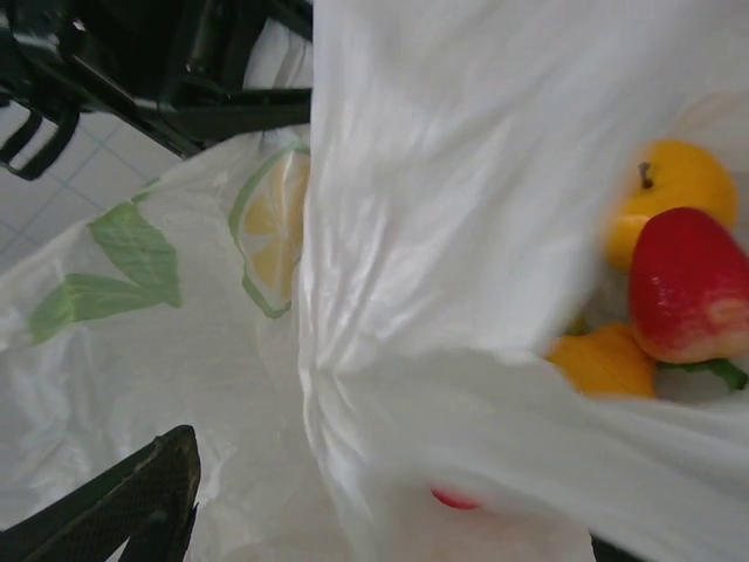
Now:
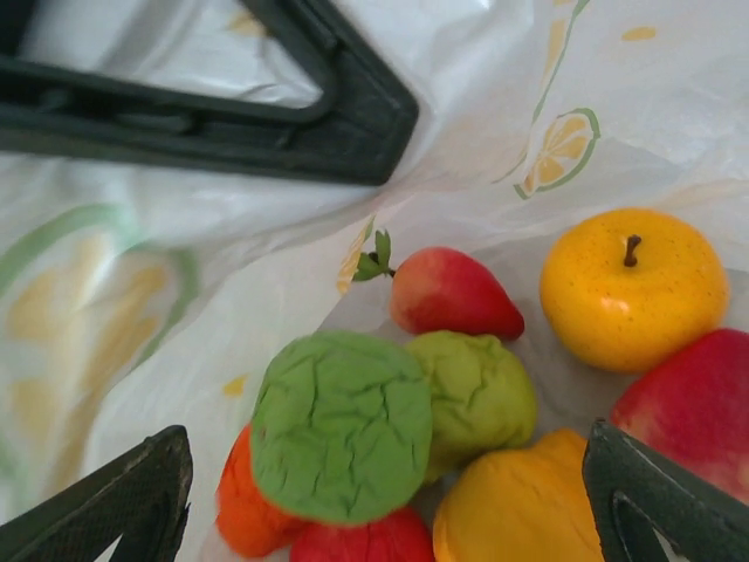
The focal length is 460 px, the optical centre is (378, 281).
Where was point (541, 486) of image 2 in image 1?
[588, 357]
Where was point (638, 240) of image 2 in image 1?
[647, 165]
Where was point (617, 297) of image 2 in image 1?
[637, 213]
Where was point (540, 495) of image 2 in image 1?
[587, 363]
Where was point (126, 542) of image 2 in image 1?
on the gripper
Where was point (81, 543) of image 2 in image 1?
on the gripper
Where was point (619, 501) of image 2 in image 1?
on the gripper
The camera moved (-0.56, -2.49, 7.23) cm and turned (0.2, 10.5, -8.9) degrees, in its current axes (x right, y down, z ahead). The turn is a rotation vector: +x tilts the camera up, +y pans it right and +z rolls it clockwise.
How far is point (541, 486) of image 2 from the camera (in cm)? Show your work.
In image 1: (588, 357)
Lens distortion: small
Without the rotation = (588, 357) rotated by (-0.2, -10.5, 8.9) degrees = (480, 377)
Disparity in y = 377 - 486 = -109 px
Pixels from centre = 377 - 281 = 96 px
Depth = (focal length · move down - pixels from centre · move ahead) / disparity = (460 · (-2.49) - 96 · 7.23) / (-109) = (-1145.4 - 694.08) / (-109) = -1839.48 / (-109) = 16.9 cm
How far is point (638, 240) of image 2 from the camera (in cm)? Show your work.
In image 1: (647, 165)
Lens distortion: small
Without the rotation = (647, 165) rotated by (-0.2, -10.5, 8.9) degrees = (557, 210)
Disparity in x = 557 - 638 = -81 px
Pixels from centre = 557 - 378 = 179 px
Depth = (focal length · move right - pixels from centre · move ahead) / disparity = (460 · (-0.56) - 179 · 7.23) / (-81) = (-257.6 - 1294.17) / (-81) = -1551.77 / (-81) = 19.2 cm
